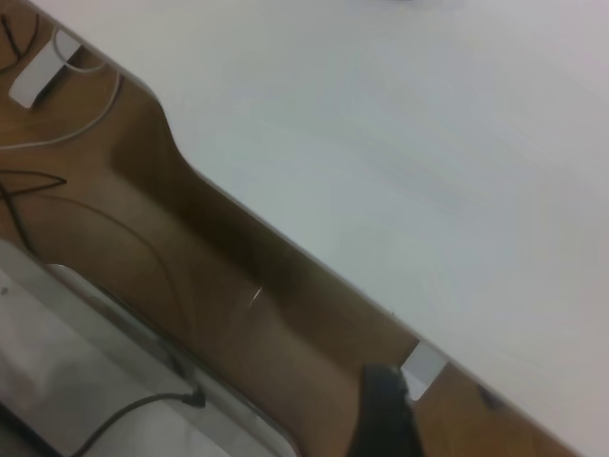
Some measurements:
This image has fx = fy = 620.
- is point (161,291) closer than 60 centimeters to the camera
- no
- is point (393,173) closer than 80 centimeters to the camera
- yes
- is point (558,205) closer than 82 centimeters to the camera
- yes
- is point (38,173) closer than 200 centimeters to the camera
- yes
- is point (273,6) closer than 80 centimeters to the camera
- yes
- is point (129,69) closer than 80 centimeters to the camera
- yes
